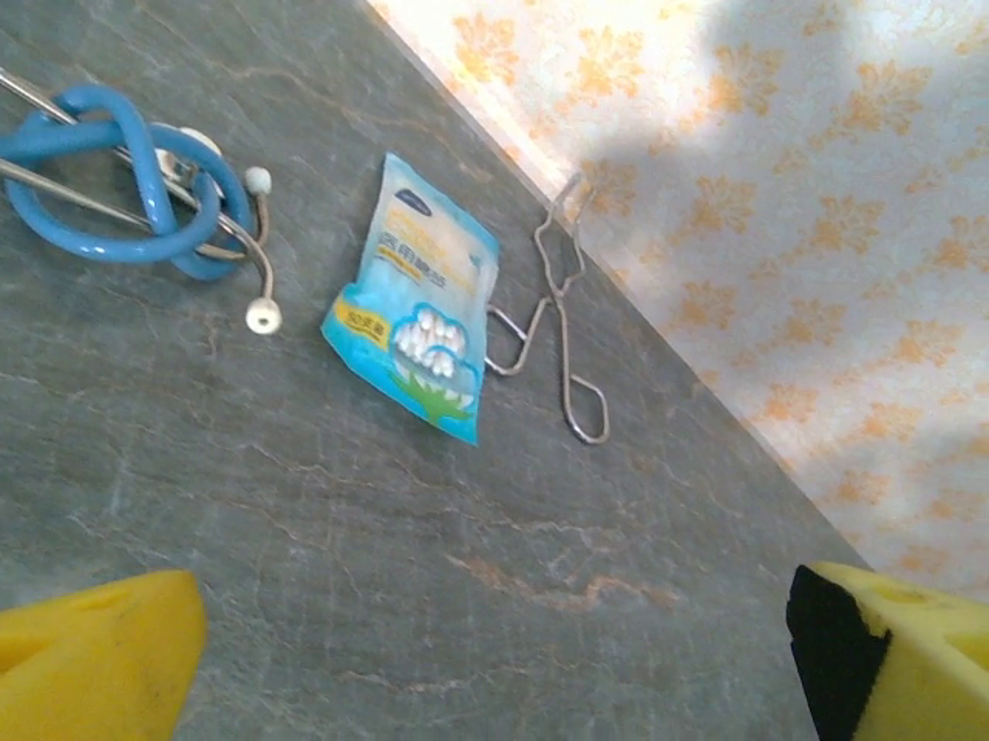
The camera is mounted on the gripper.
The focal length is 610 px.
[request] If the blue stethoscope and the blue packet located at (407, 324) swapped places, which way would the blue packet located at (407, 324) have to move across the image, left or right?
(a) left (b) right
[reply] (a)
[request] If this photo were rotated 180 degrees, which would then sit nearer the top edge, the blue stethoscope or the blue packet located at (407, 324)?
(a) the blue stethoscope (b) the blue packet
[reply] (b)
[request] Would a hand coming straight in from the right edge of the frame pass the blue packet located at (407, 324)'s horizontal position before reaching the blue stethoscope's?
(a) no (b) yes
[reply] (b)
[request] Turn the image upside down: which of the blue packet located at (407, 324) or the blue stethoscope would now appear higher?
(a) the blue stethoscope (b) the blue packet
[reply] (b)
